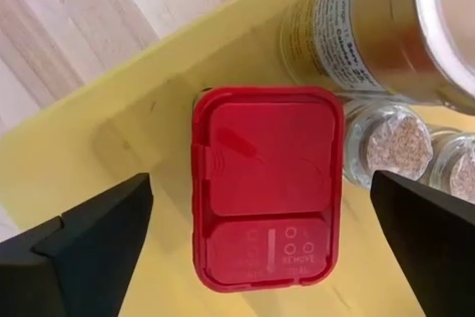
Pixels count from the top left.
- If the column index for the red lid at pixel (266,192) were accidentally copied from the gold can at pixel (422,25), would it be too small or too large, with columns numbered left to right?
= too large
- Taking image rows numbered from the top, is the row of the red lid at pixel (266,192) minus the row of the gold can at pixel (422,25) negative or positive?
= positive
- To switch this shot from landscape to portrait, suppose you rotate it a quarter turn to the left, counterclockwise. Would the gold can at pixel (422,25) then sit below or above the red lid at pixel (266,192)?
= above
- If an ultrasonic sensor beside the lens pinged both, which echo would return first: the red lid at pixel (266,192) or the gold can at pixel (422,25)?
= the gold can
